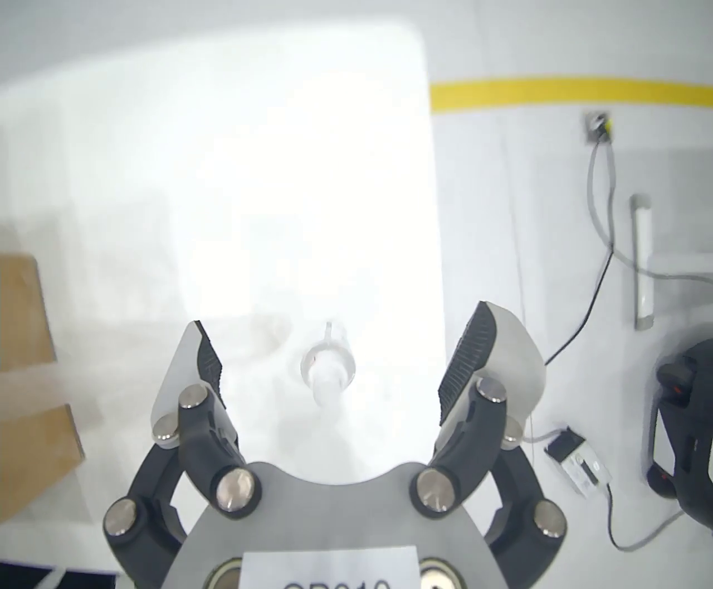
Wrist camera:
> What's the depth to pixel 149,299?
Its depth is about 26.9 centimeters.
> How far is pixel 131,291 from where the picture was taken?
Depth: 26.7 centimeters.
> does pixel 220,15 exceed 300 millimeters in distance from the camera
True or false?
true
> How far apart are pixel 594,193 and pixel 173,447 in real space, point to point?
Estimated: 131.6 centimeters.
